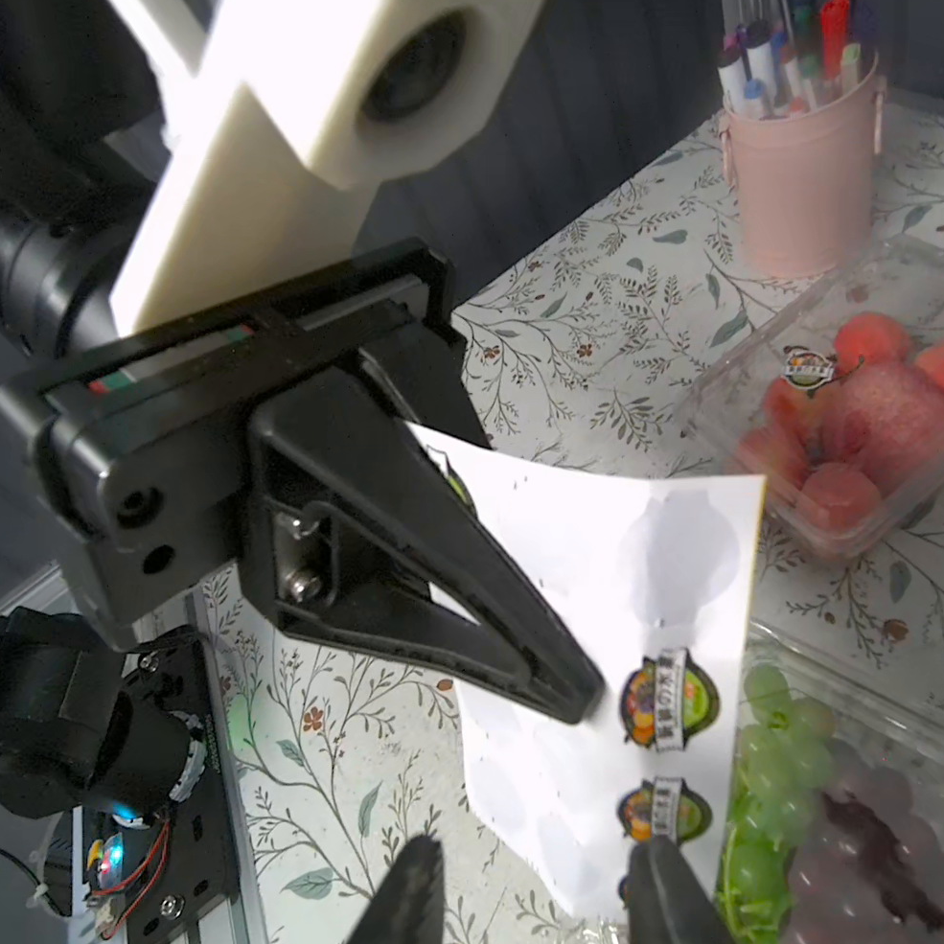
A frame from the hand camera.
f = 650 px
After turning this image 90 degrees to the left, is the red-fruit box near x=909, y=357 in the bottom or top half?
top
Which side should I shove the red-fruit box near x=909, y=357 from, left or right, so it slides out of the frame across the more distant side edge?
right
